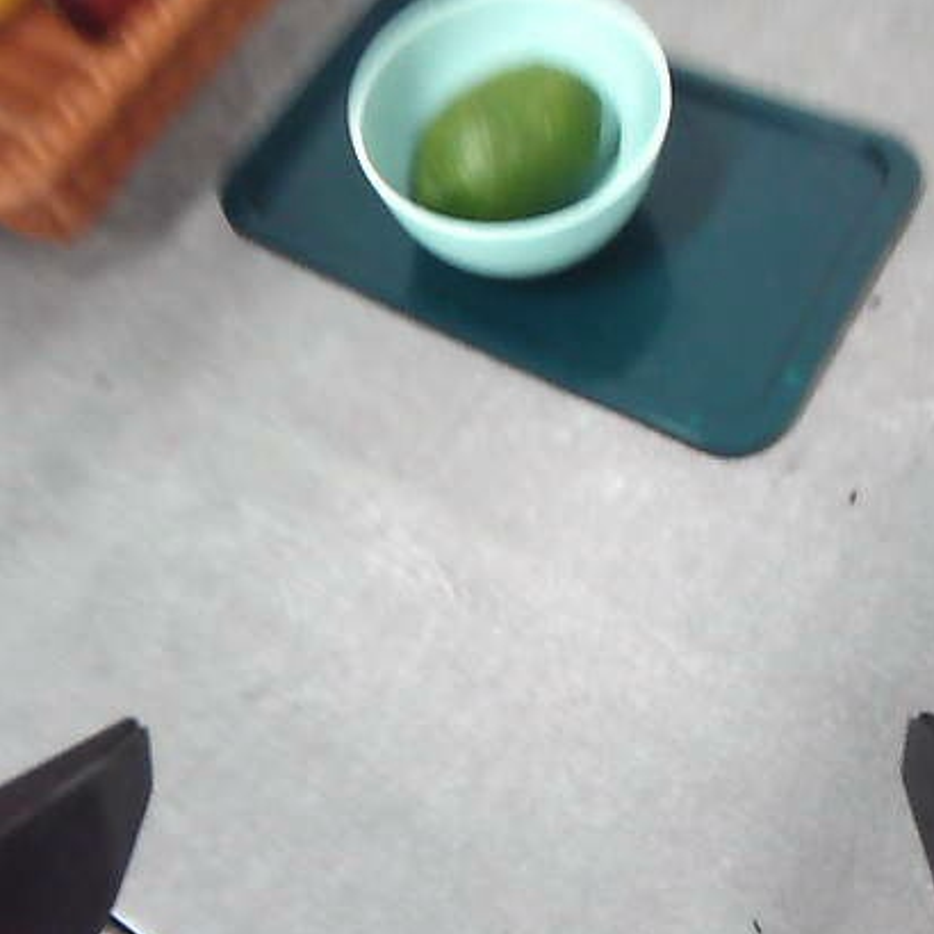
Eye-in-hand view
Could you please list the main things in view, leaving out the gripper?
Bowl, green fruit, tray, brown basket
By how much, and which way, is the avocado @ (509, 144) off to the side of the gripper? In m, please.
Left: 0.007 metres
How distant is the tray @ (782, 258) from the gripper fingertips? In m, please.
About 0.333 metres
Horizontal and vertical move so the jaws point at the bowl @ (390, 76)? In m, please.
Left: 0.052 metres / up: 0.082 metres
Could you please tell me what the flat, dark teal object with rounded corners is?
It is a tray.
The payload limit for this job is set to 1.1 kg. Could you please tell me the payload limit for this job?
The payload limit for this job is 1.1 kg.
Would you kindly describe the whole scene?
A pale mint bowl holding a green fruit sits on a dark teal tray, on a light grey surface. Part of a brown woven basket with some items in it shows at the upper left. The dark fingers of a gripper appear at the lower left and right edges.
